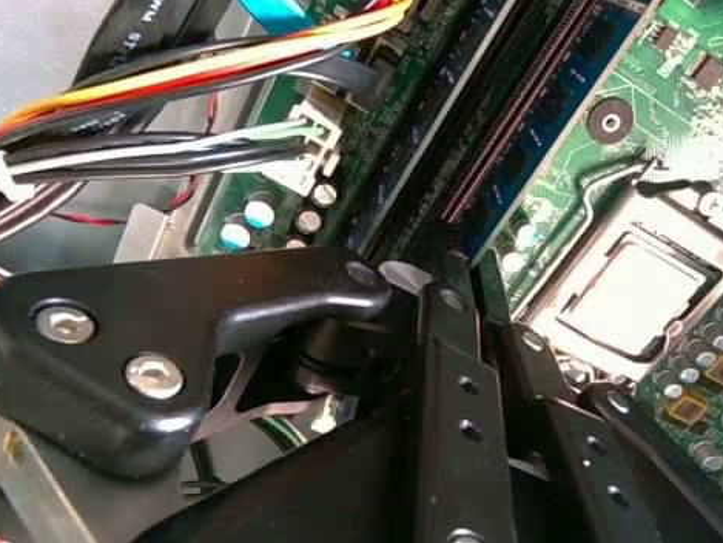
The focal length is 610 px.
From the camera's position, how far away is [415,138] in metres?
0.147

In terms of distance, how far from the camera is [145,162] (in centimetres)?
11.6

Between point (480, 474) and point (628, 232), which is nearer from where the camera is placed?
point (480, 474)

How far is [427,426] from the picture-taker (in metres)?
0.083

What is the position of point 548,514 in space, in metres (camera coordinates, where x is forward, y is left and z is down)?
(0.083, -0.026, 0.034)

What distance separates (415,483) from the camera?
73 millimetres

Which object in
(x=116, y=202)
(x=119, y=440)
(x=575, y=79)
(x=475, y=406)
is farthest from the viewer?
(x=116, y=202)

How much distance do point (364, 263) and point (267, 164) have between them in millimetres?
31

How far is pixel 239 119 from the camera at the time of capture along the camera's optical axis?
0.554 feet

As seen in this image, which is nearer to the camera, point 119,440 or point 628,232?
point 119,440

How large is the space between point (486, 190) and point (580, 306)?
0.048 m

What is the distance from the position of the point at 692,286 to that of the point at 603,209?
1.48 inches

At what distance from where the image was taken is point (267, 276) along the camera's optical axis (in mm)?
104

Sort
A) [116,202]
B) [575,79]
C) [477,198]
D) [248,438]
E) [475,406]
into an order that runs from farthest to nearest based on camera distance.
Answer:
[248,438]
[116,202]
[477,198]
[575,79]
[475,406]

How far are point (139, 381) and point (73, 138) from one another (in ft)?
0.200

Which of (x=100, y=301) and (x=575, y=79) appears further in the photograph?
(x=575, y=79)

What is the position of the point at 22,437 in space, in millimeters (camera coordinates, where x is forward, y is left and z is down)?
(72, 39, 19)

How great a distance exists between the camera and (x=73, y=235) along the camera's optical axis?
19.4cm

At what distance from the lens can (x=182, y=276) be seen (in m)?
0.094

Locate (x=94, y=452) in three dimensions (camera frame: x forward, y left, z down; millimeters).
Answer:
(71, 30, 21)

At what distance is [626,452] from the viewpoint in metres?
0.105

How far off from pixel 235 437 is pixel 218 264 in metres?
0.144

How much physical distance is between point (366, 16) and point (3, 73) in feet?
0.386
